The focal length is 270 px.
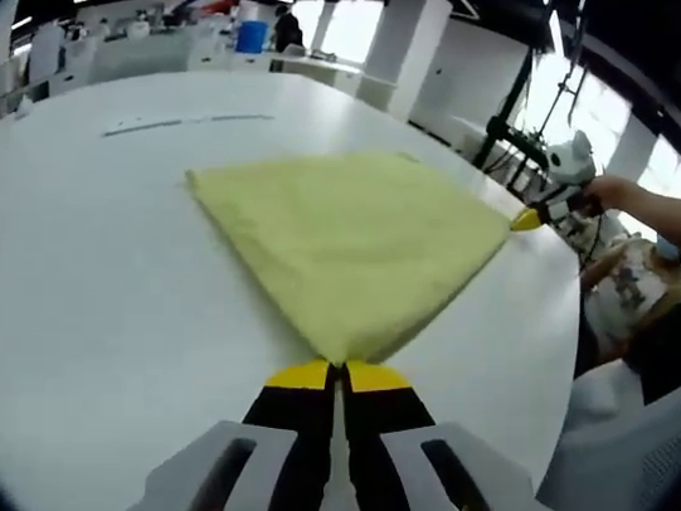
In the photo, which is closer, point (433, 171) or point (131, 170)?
point (131, 170)

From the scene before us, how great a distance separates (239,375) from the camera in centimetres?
11.7

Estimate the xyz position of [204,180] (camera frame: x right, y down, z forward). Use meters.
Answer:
(-0.126, -0.069, 0.219)

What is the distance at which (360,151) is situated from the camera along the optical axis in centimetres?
38.3

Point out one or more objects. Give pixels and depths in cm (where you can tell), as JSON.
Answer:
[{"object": "yellow garment", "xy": [344, 241], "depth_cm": 20.5}, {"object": "round white table", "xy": [73, 280]}]

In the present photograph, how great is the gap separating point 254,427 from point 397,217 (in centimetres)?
23.0

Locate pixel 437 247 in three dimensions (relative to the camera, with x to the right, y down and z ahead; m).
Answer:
(0.092, -0.007, 0.243)

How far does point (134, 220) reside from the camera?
6.35 inches

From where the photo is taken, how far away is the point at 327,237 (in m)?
0.204

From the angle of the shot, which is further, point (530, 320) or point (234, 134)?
point (234, 134)

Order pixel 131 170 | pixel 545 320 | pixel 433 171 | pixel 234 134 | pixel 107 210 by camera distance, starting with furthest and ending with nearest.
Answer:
pixel 433 171 > pixel 234 134 > pixel 545 320 > pixel 131 170 > pixel 107 210

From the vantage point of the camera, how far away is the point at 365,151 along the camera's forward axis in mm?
389

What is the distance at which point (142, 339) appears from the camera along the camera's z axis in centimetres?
10.9

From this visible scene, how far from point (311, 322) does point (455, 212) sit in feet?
0.846

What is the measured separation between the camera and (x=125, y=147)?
22.8 cm

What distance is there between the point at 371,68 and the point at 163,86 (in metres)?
4.341

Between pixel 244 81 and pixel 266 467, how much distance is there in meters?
0.841

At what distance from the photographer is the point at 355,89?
289.6 centimetres
